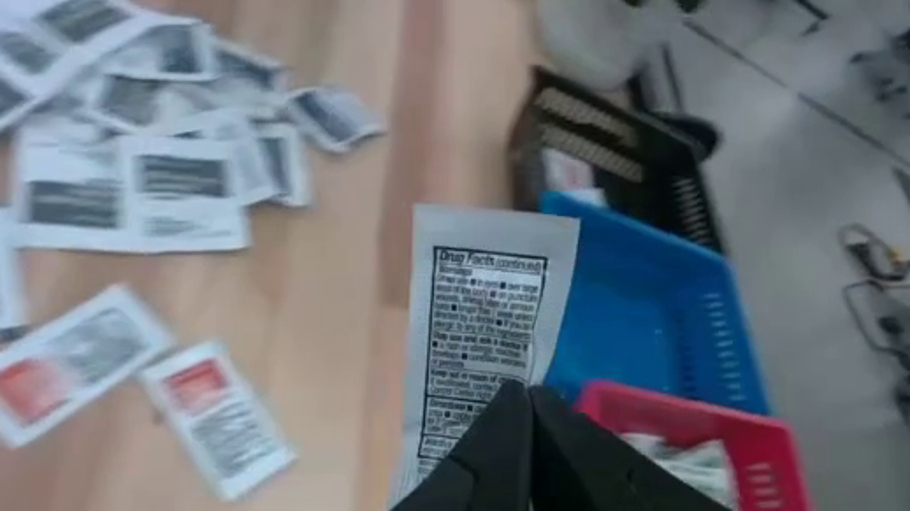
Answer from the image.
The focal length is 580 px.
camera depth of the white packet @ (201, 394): 0.23 m
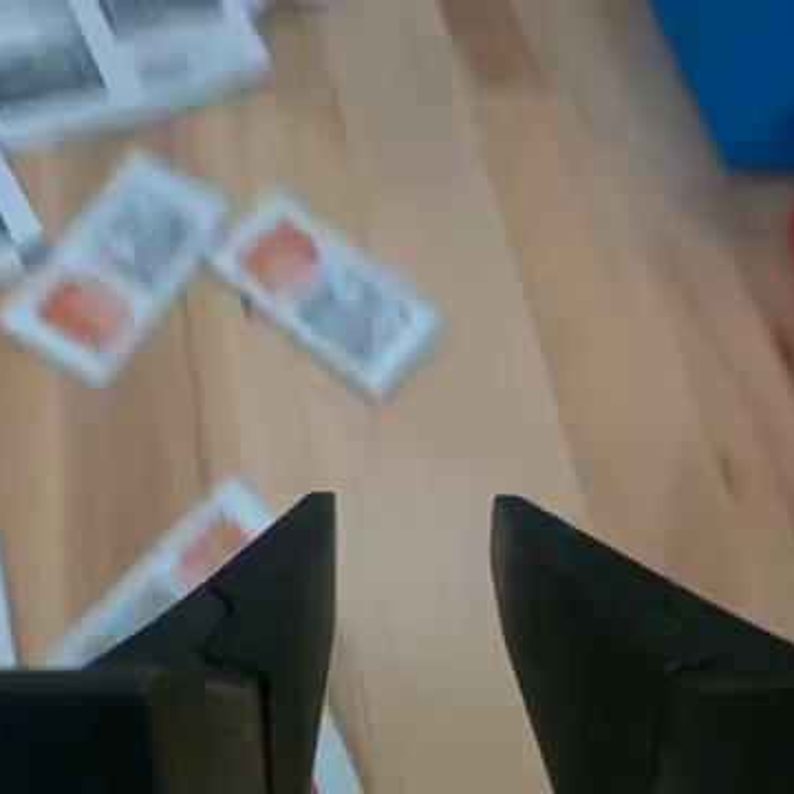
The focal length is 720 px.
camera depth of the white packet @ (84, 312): 0.19 m
